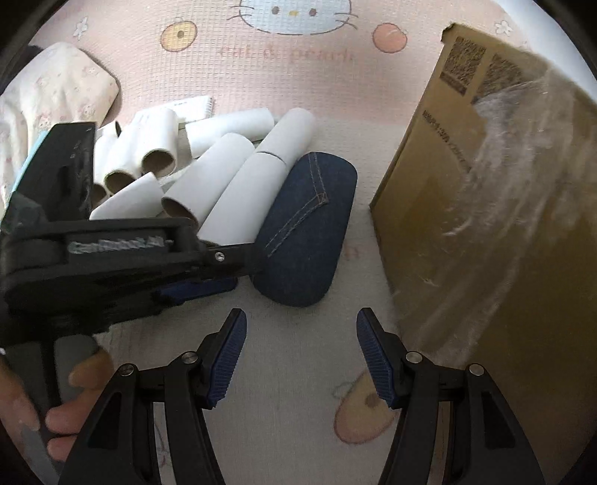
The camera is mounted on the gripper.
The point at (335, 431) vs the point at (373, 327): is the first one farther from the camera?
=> Yes
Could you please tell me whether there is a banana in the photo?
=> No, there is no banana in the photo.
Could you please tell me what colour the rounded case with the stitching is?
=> The rounded case with the stitching is dark blue.
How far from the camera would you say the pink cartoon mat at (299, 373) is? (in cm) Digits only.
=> 15.1
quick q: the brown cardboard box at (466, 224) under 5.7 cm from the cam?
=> No
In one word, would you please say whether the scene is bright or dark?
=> Bright
